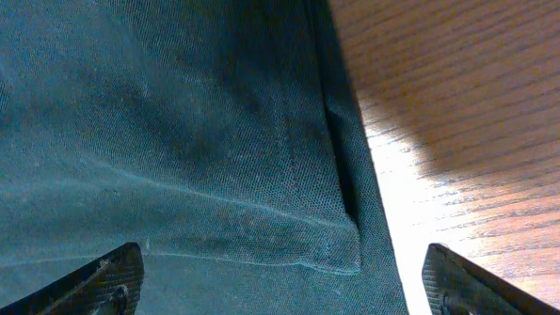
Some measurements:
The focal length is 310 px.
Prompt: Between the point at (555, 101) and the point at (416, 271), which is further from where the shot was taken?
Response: point at (416, 271)

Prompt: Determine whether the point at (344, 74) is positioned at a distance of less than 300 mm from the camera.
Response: yes

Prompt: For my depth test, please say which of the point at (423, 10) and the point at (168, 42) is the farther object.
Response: point at (168, 42)

